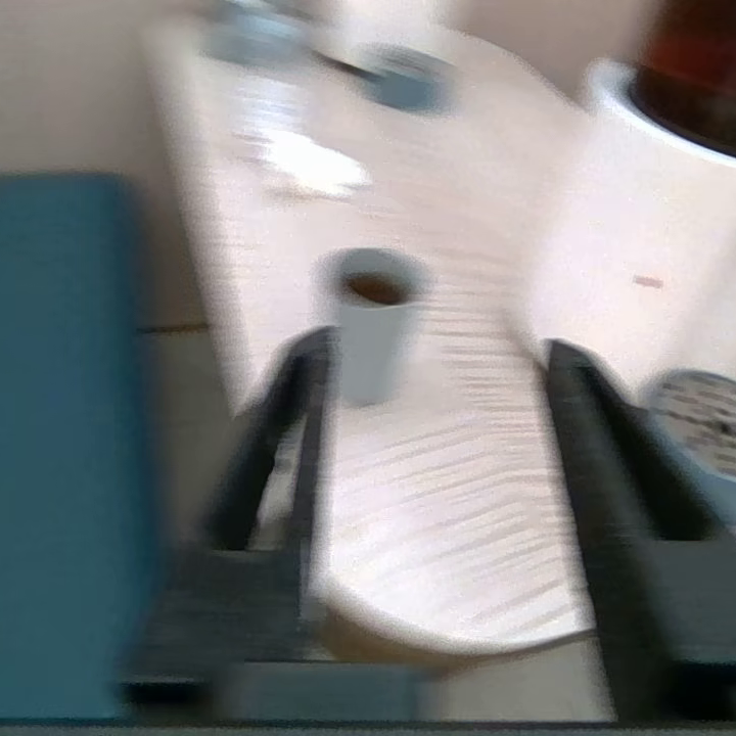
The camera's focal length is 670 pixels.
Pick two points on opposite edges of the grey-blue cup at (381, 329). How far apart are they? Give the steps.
Real size ≈ 12.4 cm
Edges: (372, 248), (390, 397)
Apparent size = √((390 - 372)² + (397 - 248)²) = 150 px
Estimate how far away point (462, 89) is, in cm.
110.7
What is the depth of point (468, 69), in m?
1.185
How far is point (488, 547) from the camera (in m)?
0.471
